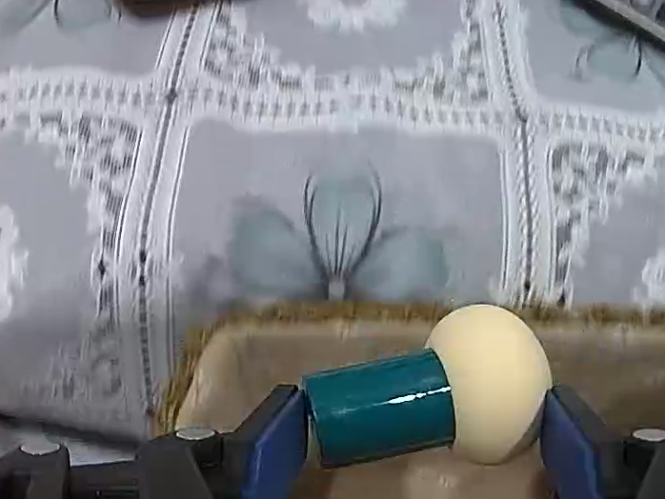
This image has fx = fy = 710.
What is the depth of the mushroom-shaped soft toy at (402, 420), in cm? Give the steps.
True size ~ 4.8 cm
Endpoints: (321, 457), (545, 356)
Size in the image = sqrt((545 - 321)**2 + (457 - 356)**2) = 246 px
Depth = focal length * true size / size in the image = 710 * 4.8 / 246 = 13.9 cm
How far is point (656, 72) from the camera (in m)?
0.28
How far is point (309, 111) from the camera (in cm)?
23.0
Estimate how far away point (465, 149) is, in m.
0.23
